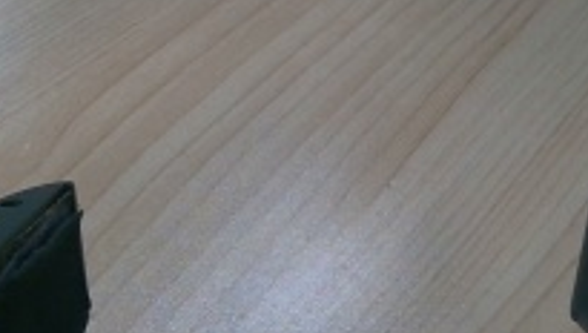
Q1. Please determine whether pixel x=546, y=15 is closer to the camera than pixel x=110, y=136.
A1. Nope.

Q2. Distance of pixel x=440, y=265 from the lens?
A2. Roughly 14.1 cm.

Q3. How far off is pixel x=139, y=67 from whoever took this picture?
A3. It's about 17.6 cm away.

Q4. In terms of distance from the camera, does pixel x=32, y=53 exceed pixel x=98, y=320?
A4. Yep.

